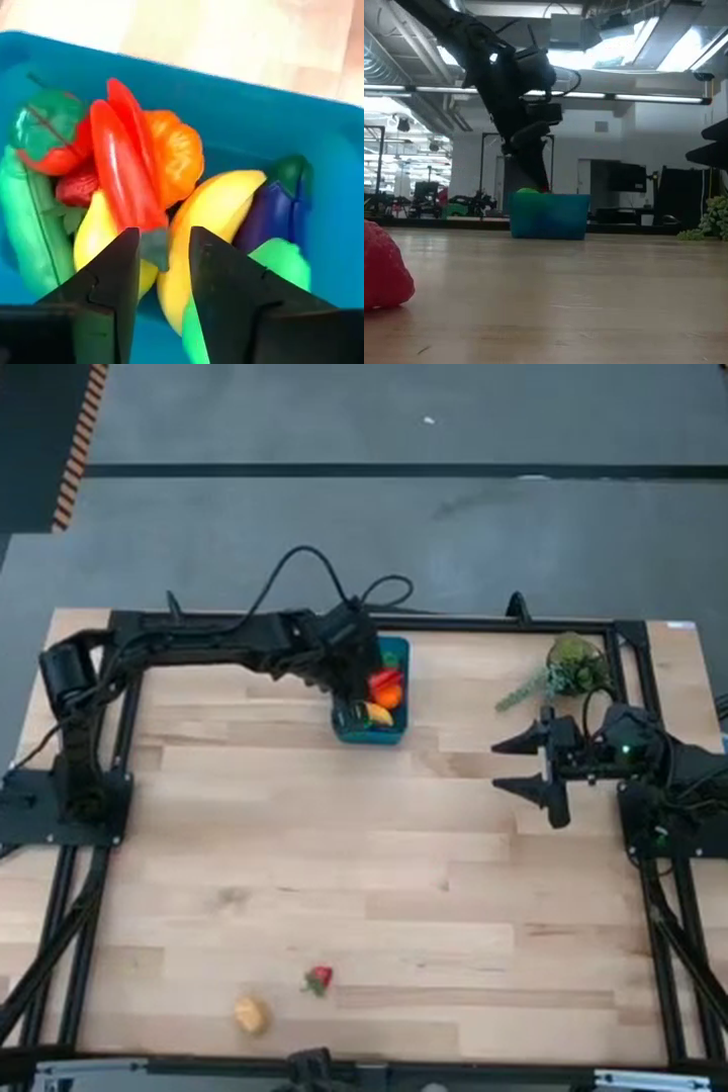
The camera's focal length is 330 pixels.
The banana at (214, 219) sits 5.8 inches from the camera.
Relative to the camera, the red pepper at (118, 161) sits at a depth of 5.2 inches.
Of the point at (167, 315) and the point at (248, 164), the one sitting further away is the point at (248, 164).
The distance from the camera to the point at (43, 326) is 1.3 inches.
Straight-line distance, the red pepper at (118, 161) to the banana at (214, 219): 2.0 inches.
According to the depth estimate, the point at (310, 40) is 8.5 inches from the camera.
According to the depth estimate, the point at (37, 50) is 5.9 inches from the camera.
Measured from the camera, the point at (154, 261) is 5.4 inches away.
